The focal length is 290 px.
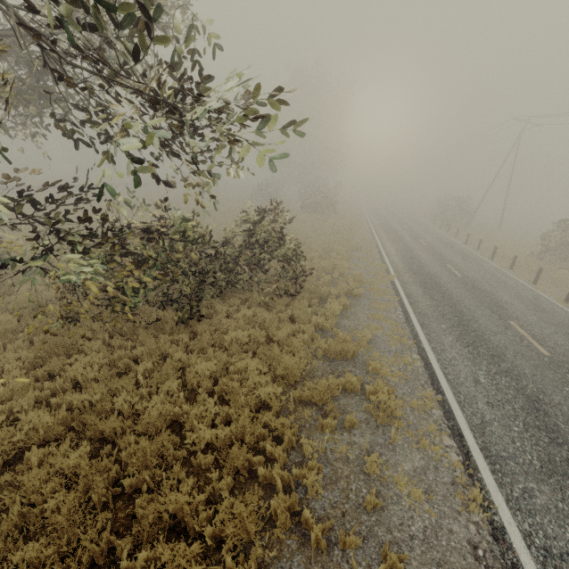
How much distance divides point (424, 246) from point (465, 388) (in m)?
16.8

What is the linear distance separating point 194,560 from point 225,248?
825 centimetres

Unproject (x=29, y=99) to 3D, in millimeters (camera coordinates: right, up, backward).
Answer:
(-6544, 4761, -7325)

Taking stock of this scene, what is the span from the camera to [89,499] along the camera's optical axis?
4498 millimetres

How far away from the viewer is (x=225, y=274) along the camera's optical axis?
10.5 m

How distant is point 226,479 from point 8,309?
30.4ft

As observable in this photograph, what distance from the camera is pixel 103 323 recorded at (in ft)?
21.2

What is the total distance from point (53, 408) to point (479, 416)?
9101 millimetres

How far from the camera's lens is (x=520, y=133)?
30.9 meters

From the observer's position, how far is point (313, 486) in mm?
4804

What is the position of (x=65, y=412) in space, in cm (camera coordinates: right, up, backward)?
(-420, -245, -547)

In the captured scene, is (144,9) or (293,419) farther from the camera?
(293,419)

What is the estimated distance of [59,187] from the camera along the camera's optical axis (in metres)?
5.47

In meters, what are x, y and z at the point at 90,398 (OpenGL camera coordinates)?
(-3.87, -2.26, -5.70)

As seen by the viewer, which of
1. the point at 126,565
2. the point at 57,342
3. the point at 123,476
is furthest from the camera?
the point at 57,342

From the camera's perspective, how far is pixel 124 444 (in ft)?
16.7

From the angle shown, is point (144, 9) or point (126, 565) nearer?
point (144, 9)

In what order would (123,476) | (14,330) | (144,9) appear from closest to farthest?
(144,9)
(123,476)
(14,330)

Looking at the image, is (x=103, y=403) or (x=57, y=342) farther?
(x=57, y=342)

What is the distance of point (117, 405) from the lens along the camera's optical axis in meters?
5.66

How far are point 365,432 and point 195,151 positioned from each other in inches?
247

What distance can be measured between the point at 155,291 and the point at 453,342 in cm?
1033
